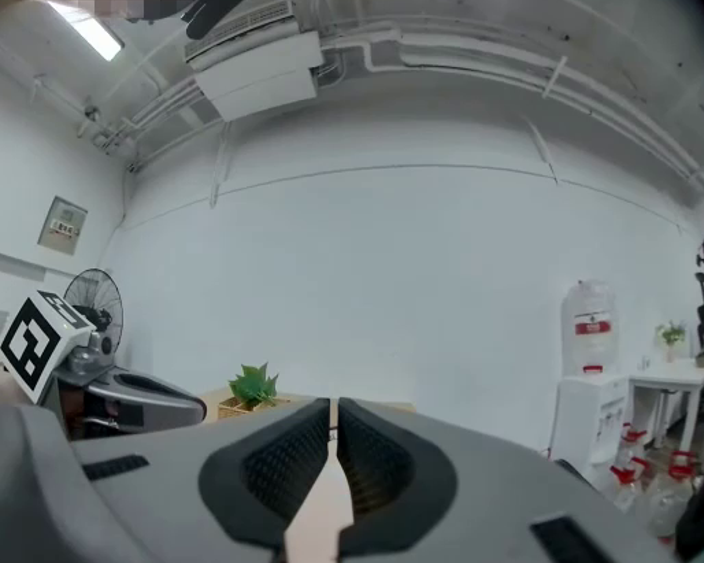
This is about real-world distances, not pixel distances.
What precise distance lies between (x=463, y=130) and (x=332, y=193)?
1119mm

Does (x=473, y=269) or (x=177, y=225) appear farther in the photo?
(x=177, y=225)

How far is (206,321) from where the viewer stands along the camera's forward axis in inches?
46.43

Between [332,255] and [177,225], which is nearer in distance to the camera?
[332,255]

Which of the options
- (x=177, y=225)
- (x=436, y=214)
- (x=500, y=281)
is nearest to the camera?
(x=500, y=281)

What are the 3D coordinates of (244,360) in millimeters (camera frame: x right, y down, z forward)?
(-638, 471, 1080)

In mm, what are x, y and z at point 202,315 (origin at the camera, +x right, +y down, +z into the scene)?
(-1023, 223, 1194)

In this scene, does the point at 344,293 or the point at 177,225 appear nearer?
the point at 344,293

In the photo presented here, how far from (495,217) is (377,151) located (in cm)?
86.6

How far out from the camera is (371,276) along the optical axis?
1.104 meters

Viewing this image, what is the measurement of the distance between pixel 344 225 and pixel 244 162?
113.3cm

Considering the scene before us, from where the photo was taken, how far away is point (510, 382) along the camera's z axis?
2.833ft

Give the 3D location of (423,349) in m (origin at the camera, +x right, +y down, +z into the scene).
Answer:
(0.363, 0.337, 0.978)

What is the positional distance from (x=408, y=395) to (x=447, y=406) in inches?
8.15

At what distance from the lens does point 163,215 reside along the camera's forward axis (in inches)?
59.36

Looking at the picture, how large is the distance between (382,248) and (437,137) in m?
0.976

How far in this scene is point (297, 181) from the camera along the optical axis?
1334 mm

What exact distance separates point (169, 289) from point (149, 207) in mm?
1168

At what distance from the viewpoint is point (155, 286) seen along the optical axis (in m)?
1.329

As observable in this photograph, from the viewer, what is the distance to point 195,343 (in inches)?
45.38

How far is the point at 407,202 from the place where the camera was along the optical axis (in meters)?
1.184

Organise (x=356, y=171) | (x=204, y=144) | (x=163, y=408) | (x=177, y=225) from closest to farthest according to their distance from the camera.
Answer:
1. (x=163, y=408)
2. (x=356, y=171)
3. (x=177, y=225)
4. (x=204, y=144)

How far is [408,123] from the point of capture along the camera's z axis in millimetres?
1358
